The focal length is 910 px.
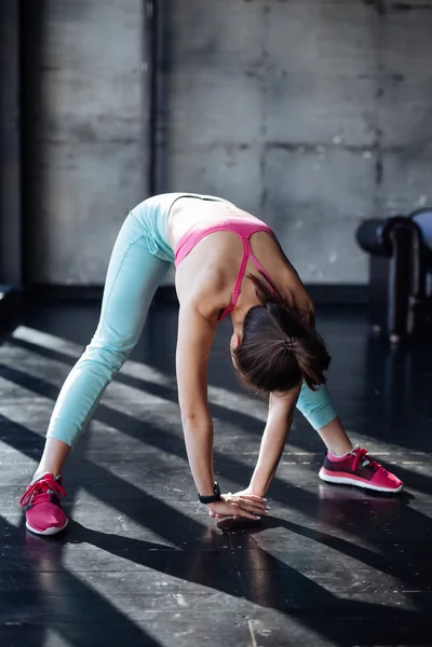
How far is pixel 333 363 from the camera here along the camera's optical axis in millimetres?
4836

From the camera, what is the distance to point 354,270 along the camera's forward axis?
7227mm

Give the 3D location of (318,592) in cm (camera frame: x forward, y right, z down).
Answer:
(207, 23, 62)

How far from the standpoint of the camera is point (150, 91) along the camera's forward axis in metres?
6.93

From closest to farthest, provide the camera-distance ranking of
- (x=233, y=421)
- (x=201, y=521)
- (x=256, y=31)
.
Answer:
(x=201, y=521) → (x=233, y=421) → (x=256, y=31)

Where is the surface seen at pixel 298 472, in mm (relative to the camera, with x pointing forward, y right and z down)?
(2955, 270, 488)

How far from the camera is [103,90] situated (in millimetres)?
7008

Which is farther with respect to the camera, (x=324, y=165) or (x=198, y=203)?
(x=324, y=165)

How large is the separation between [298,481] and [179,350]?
957 millimetres

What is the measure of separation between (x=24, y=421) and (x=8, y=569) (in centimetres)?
139

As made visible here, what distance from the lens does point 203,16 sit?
274 inches

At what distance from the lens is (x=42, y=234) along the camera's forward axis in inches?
281

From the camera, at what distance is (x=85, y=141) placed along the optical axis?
23.1 feet

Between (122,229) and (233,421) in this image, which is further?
(233,421)

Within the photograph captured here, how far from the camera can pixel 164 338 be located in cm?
548

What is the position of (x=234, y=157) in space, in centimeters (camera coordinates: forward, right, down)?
(710, 15, -130)

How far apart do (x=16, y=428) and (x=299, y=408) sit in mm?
1184

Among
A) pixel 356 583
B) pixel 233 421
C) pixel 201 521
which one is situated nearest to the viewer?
pixel 356 583

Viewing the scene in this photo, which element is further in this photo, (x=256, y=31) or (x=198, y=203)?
(x=256, y=31)

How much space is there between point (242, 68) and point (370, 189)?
54.1 inches

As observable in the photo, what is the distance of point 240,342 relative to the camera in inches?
80.5

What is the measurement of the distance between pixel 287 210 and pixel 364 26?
1521 mm

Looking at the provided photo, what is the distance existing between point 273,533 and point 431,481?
0.70 m
